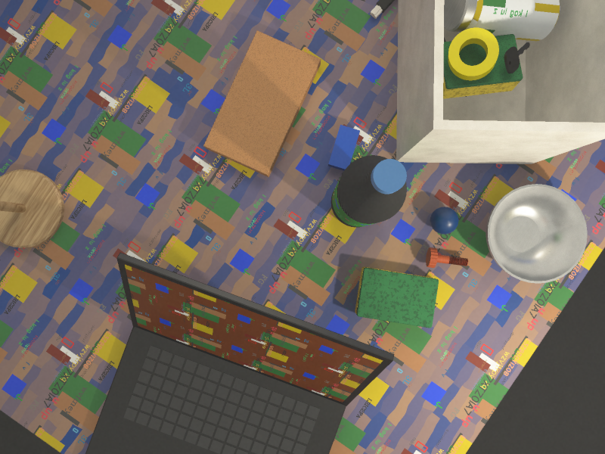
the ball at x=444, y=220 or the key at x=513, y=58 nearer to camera key
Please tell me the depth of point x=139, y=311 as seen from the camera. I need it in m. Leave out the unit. 0.682
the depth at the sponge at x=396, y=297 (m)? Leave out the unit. 0.718
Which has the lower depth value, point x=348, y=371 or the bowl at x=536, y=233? point x=348, y=371
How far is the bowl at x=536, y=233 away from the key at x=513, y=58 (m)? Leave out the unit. 0.271
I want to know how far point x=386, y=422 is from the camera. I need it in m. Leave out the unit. 0.743
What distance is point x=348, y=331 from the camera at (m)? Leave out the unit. 0.748
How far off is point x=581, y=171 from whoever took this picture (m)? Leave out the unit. 0.752
